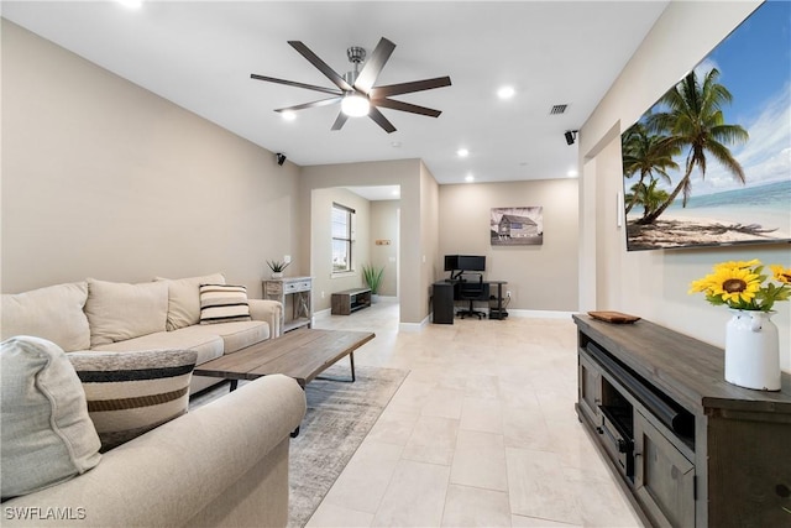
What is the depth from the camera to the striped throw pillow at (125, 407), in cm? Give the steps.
Edge pixels: (68, 355), (197, 355)
Physical size parallel to the image plane ≈ 32.9 cm
Apparent size = 197 − 68 = 129 px
Focal length ≈ 330 px
Depth = focal length × physical size / apparent size = 330 × 32.9 / 129 = 84.2 cm
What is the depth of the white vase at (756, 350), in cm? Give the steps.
Edge pixels: (752, 311), (752, 389)
Physical size parallel to the image plane ≈ 25.0 cm
Apparent size = 389 − 311 = 78 px
Depth = focal length × physical size / apparent size = 330 × 25.0 / 78 = 105.8 cm
